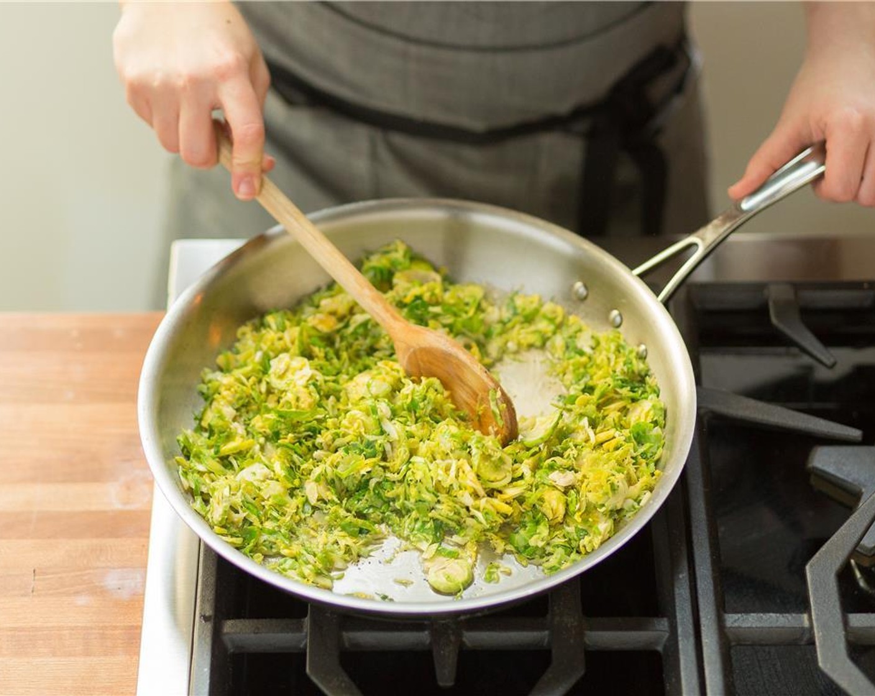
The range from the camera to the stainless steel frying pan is 36.2 inches.
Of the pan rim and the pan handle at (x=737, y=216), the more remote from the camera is the pan handle.
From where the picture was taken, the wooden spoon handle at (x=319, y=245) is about 33.7 inches away.
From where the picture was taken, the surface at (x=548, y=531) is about 31.1 inches away.
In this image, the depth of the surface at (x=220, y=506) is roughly 31.1 inches.
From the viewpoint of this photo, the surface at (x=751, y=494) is 33.6 inches away.
